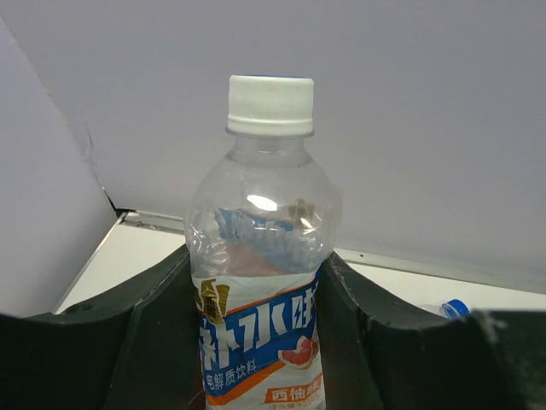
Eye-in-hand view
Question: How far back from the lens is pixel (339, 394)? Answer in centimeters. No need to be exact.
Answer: 8 centimeters

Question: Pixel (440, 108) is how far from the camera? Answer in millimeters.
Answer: 361 millimeters

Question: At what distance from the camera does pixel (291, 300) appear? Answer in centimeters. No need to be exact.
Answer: 11 centimeters

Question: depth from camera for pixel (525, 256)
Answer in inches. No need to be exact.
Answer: 19 inches

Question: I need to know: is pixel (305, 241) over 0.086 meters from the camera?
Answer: Yep

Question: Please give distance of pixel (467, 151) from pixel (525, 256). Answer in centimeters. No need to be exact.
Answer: 23 centimeters

